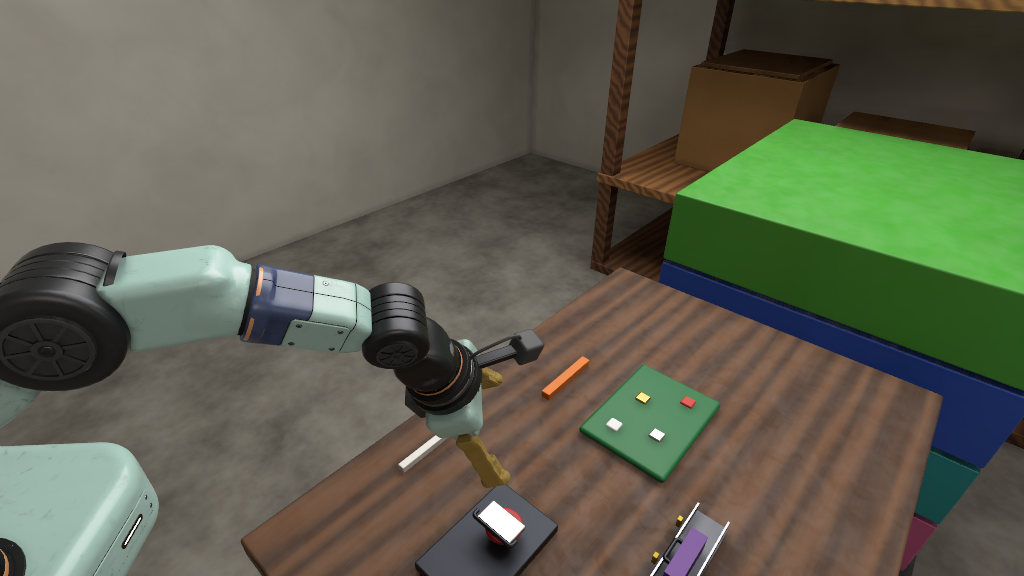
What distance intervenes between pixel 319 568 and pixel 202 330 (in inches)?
19.65

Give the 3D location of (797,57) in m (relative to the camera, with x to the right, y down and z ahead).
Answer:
(1.340, -1.082, 2.437)

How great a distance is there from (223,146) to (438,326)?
2.529 metres

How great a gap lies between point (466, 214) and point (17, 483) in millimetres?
2873

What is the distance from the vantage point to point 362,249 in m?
2.889

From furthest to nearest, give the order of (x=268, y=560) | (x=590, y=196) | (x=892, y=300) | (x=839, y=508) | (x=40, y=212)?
(x=590, y=196) → (x=40, y=212) → (x=892, y=300) → (x=839, y=508) → (x=268, y=560)

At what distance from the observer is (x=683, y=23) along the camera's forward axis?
308.9 centimetres

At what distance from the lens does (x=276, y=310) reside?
13.51 inches

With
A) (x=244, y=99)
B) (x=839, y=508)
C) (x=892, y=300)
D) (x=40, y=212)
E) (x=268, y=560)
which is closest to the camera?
(x=268, y=560)

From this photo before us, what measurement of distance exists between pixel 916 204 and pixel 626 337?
2.555ft

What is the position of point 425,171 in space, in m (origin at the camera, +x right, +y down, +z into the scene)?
(-0.584, -0.786, 3.505)

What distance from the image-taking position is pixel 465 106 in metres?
3.561

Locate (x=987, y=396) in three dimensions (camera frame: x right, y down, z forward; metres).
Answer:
(0.920, 0.210, 1.005)

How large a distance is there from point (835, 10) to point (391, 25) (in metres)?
2.315

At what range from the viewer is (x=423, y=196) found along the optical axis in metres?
3.513

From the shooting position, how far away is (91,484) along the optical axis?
19.26 inches

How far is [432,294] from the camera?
252.1 cm

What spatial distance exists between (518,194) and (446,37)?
42.28 inches

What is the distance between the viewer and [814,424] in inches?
35.66

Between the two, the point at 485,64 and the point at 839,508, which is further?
the point at 485,64

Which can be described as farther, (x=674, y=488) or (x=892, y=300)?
(x=892, y=300)

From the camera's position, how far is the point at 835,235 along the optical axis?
3.556ft
